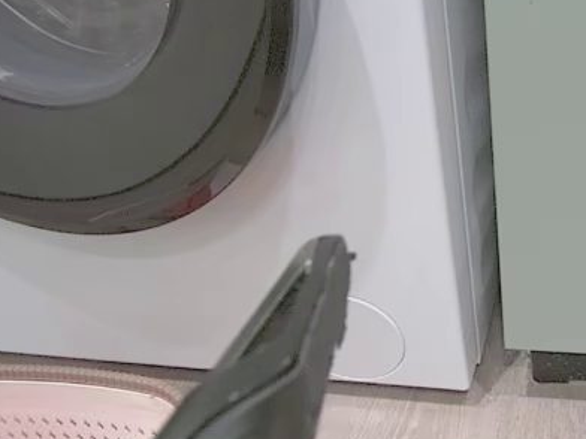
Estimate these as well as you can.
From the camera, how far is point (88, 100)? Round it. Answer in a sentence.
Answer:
Along the camera's viewing axis, point (88, 100) is 25 inches out.
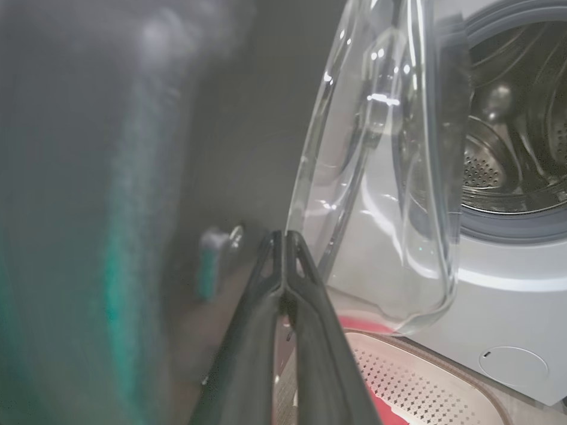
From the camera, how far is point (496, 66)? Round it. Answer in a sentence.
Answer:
Along the camera's viewing axis, point (496, 66) is 24 inches out.
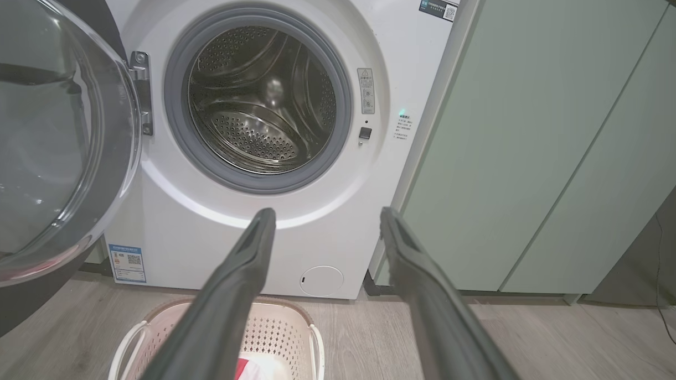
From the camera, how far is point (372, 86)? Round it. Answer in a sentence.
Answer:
Along the camera's viewing axis, point (372, 86) is 20 inches out.
